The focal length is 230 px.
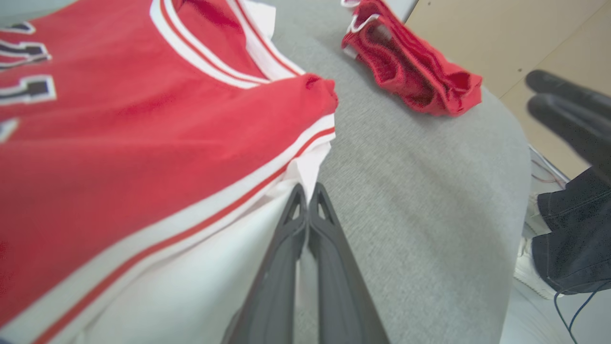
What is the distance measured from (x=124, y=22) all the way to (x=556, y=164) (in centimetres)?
202.7

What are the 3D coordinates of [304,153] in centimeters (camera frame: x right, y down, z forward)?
(0.1, -0.6, 12.8)

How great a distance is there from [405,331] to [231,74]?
19.5 cm

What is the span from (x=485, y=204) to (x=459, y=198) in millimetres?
38

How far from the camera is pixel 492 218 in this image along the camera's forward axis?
0.686 feet

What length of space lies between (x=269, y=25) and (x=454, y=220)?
0.789ft

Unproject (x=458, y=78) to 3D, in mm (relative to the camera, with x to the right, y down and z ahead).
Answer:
(142, -78, 207)

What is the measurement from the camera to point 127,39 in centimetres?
14.0

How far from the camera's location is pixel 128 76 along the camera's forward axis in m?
0.131

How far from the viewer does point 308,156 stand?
0.127 m

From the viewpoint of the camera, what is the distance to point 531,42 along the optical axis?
1.061 meters

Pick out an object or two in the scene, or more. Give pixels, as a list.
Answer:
- garment (119, 143)

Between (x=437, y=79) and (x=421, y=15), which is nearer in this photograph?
(x=437, y=79)

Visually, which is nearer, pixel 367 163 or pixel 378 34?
pixel 367 163

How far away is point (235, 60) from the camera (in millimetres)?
175

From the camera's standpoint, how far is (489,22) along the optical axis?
1.111 meters

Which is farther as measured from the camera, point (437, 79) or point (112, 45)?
point (437, 79)

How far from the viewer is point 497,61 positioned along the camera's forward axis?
3.899ft
